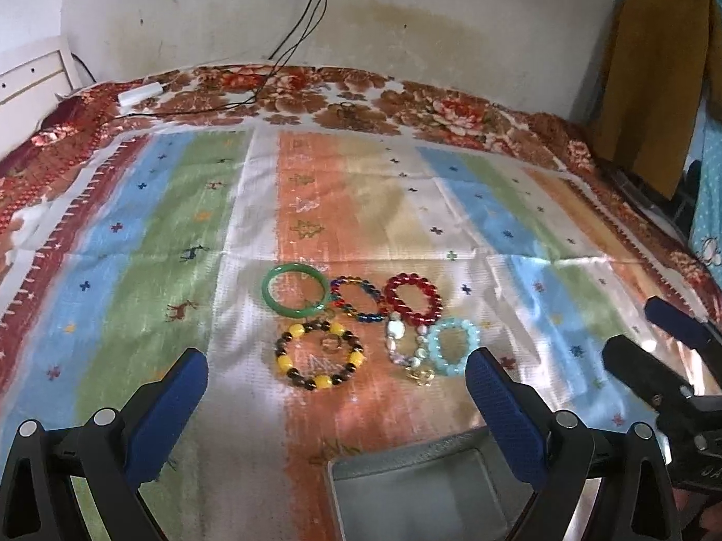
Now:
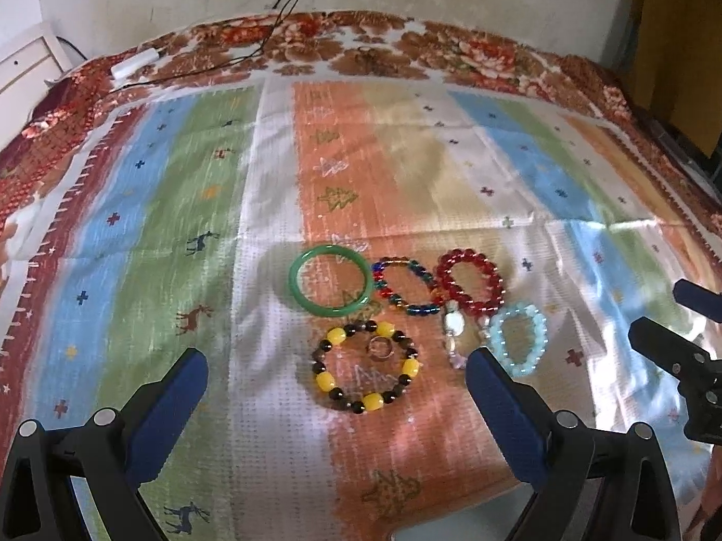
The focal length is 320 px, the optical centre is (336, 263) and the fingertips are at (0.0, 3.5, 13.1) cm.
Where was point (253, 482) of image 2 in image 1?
[218, 438]
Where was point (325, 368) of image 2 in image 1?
[285, 353]
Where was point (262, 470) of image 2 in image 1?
[227, 429]
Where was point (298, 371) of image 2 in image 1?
[263, 354]
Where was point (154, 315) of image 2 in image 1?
[148, 305]
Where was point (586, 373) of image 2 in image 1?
[518, 377]
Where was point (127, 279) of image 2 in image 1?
[126, 275]
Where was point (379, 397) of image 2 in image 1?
[328, 378]
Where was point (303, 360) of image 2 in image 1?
[268, 347]
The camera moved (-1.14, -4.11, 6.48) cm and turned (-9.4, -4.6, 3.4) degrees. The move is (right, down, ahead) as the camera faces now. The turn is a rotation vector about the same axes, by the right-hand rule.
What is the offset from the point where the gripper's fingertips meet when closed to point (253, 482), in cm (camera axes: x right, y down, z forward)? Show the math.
Same point in image 1: (218, 438)
Lens distortion: too large to triangulate
Depth by eye ≈ 17.0 cm
Right of the camera ≈ -5.5 cm
Down from the camera ≈ 14.4 cm
Offset = (right, down, depth) - fingertips = (-5.5, 14.4, 17.0) - (0.0, 3.5, 13.1) = (-5.5, 10.9, 3.9) cm
Would closing now pinch that exact spot? no
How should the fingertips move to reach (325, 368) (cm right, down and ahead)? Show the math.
Same point in image 1: (285, 353)
Lens distortion: small
With the camera's turn undone = (285, 353) rotated by (9.4, 4.6, -3.4) degrees = (316, 300)
Parallax in y = 300 - 368 = -68 px
Pixels from centre = 300 - 263 = 37 px
Depth = (focal length * move down - pixels from centre * move ahead) / parallax = (320 * (-4.11) - 37 * 6.48) / (-68) = (-1315.2 - 239.76) / (-68) = -1554.96 / (-68) = 22.9 cm
Right of the camera ≈ -0.8 cm
Down from the camera ≈ 7.8 cm
Offset = (right, down, depth) - fingertips = (-0.8, 7.8, 22.9) - (0.0, 3.5, 13.1) = (-0.8, 4.3, 9.8) cm
Would closing now pinch that exact spot? no
